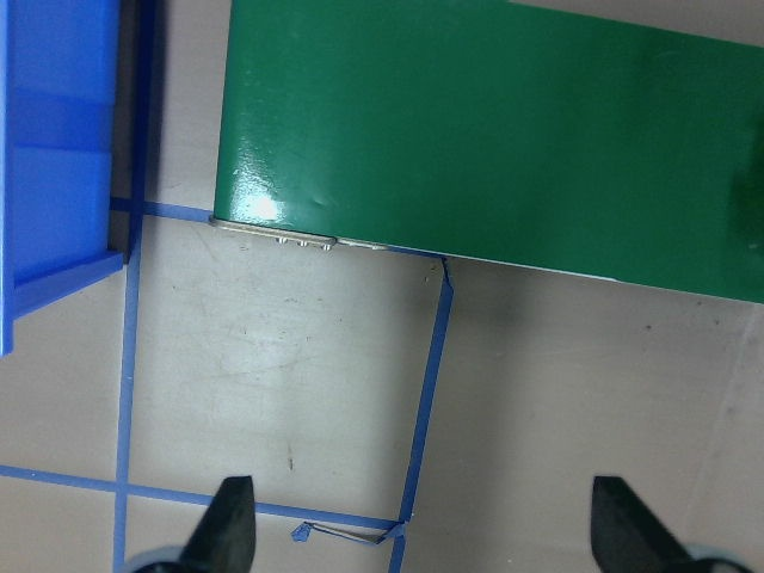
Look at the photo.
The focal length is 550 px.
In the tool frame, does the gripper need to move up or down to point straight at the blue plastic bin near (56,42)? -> up
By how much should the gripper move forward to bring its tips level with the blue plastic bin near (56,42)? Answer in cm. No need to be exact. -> around 17 centimeters
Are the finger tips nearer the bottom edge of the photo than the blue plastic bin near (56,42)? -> yes
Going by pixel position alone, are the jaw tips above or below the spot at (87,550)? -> above
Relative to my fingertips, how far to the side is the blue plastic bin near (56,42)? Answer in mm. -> 199 millimeters to the left
